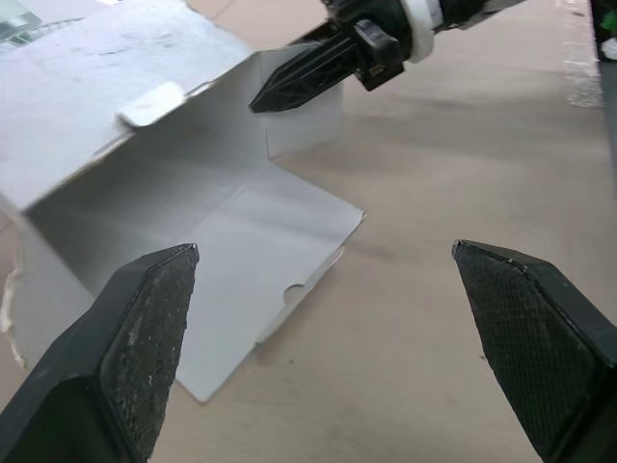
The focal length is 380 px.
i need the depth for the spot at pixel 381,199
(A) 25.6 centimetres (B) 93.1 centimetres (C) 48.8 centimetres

A

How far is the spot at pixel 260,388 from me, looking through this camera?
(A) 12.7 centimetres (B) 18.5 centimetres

B

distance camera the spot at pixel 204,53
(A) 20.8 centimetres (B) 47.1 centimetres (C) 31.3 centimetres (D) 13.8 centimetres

A

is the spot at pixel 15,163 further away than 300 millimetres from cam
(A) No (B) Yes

A

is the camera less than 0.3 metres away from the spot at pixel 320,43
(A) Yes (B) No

A

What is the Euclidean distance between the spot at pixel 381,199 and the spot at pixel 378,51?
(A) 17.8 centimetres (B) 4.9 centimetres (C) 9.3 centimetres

C

